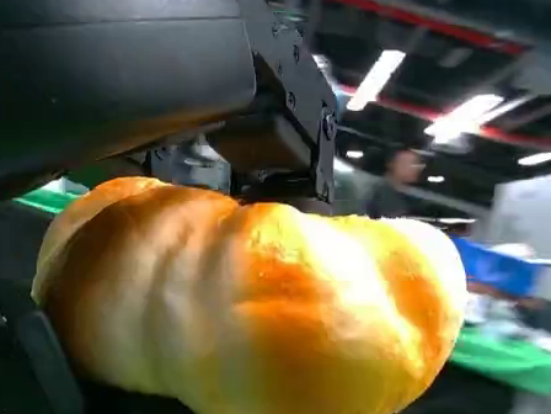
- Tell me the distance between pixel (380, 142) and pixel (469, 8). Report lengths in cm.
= 206.7
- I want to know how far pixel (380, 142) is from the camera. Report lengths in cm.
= 548.6
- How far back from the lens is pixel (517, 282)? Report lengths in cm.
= 100.4
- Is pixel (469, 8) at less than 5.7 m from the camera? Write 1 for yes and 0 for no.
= 1
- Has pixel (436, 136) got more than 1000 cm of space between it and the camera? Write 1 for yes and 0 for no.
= 0
